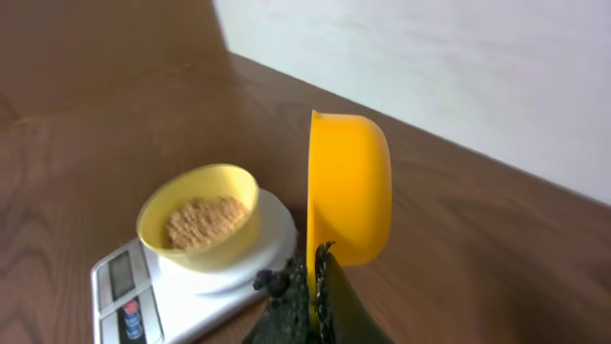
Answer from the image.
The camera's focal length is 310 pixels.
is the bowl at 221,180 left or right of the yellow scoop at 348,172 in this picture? Left.
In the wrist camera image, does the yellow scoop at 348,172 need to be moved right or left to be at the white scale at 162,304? Left.
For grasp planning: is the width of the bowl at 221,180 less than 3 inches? Nope.
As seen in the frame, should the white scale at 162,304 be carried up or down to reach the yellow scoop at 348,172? Up.
